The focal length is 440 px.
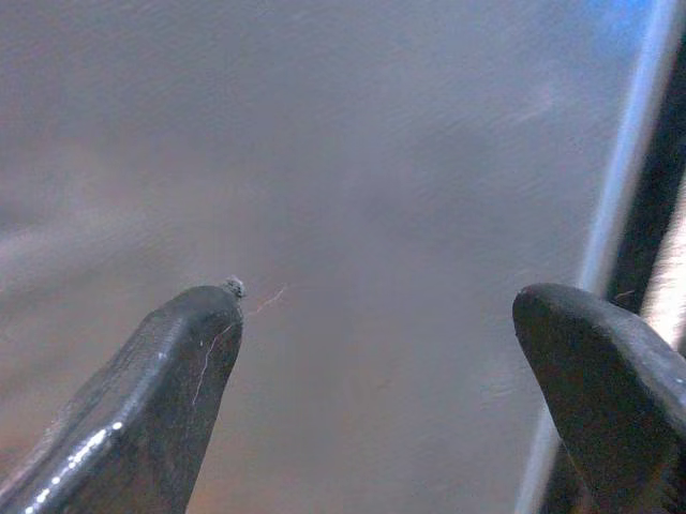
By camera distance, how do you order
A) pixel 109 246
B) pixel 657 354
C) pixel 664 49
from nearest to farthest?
pixel 657 354, pixel 664 49, pixel 109 246

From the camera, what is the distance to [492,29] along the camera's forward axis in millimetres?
175

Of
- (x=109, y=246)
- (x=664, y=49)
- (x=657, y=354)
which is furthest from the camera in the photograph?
(x=109, y=246)

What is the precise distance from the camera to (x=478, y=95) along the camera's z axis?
7.19 inches

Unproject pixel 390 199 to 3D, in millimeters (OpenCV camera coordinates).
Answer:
(18, -28, 201)

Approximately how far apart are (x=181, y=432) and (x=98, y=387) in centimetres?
1.5

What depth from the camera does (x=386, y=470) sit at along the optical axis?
0.24 m

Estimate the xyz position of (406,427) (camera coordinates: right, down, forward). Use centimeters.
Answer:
(2.9, 8.8, 23.3)

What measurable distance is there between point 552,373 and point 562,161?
12.8 cm

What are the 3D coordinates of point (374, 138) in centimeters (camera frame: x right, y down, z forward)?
(1.0, -5.5, 19.5)

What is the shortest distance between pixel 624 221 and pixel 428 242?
84 mm

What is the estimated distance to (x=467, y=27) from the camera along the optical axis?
176 millimetres

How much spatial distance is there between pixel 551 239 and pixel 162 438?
0.584 feet

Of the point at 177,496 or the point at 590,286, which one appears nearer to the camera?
the point at 177,496

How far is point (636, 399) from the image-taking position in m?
0.06

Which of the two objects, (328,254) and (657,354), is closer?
(657,354)

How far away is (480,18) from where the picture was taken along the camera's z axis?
174 mm

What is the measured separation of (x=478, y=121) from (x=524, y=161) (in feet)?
0.09

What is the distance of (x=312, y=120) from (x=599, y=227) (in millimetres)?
135

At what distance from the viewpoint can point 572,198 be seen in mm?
188

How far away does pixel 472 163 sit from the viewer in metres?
0.19

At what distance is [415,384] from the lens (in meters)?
0.23

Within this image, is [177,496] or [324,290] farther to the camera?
[324,290]
